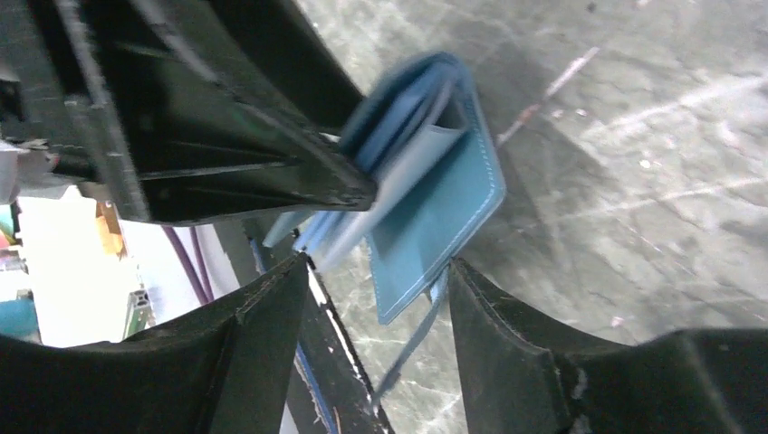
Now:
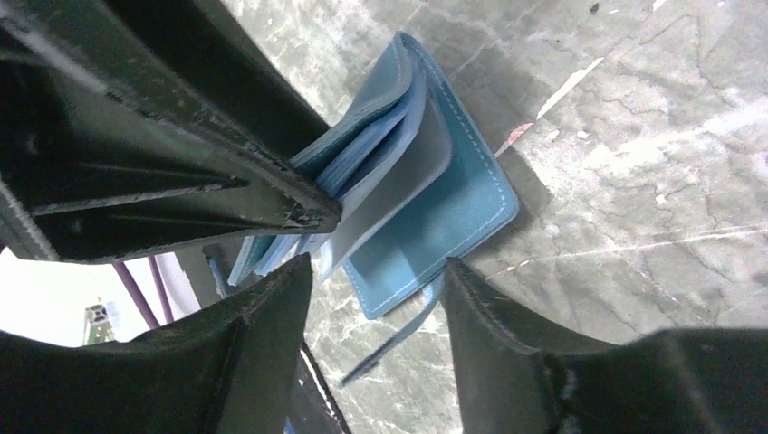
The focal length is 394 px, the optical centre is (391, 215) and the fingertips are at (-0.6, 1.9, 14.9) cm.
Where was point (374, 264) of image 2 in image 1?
[390, 245]
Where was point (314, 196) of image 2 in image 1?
[357, 176]
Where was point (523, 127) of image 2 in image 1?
[532, 108]
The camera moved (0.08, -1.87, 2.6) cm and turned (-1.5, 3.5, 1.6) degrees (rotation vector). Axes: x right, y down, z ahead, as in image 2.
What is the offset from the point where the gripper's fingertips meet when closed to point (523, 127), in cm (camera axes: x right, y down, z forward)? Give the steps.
Same point in image 1: (532, 108)
Lens distortion: small
With the camera's turn undone = (532, 108) rotated by (1.5, -3.5, -1.6) degrees = (503, 96)
Parallax in y = 96 - 127 = -31 px
Pixels from centre = 96 - 215 = -119 px
Depth = (focal length · move down - pixels from centre · move ahead) / parallax = (394 · (-1.87) - (-119) · 2.6) / (-31) = (-736.78 - (-309.4)) / (-31) = -427.38 / (-31) = 13.8 cm
Right of the camera = (x - centre x) · depth / focal length = (523 - 391) · 13.8 / 394 = 4.6 cm
Down from the camera = (y - centre y) · depth / focal length = (127 - 215) · 13.8 / 394 = -3.1 cm
Offset = (right, down, depth) - fingertips = (4.6, -3.1, 13.8) - (-0.6, 1.9, 14.9) = (5.2, -5.0, -1.1) cm
Would the fingertips close on that exact spot? no
